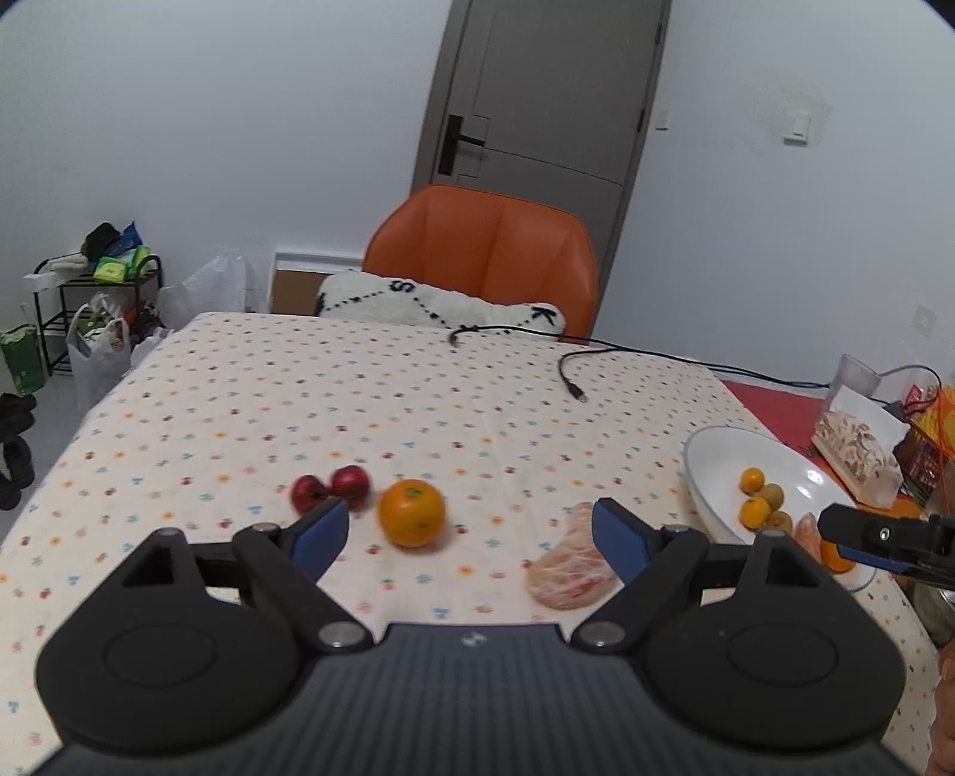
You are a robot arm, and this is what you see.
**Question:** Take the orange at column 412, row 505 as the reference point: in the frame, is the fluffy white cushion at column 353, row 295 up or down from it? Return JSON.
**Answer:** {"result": "up"}

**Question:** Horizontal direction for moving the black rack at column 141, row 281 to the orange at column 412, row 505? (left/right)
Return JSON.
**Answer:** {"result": "right"}

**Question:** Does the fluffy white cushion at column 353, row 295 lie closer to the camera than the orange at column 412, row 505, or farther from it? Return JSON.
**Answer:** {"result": "farther"}

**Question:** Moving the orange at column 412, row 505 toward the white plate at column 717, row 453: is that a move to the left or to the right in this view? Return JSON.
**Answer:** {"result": "right"}

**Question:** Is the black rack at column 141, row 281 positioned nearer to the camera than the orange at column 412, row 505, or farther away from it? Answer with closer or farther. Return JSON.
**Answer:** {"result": "farther"}

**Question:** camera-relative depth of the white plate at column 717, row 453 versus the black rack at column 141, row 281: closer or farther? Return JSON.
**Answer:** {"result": "closer"}

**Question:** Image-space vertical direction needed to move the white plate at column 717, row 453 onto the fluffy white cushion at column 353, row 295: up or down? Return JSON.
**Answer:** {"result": "up"}

